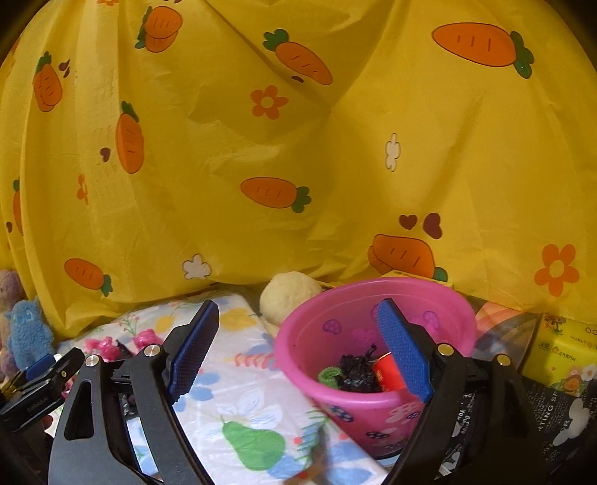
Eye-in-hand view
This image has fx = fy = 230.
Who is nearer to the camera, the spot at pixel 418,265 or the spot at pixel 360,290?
The spot at pixel 360,290.
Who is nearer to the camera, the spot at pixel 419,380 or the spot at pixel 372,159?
The spot at pixel 419,380.
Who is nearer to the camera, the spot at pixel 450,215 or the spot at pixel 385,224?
The spot at pixel 450,215.
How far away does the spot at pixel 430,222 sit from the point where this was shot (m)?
~0.371 m.
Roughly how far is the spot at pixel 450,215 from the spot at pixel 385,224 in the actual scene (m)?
~0.138 m.
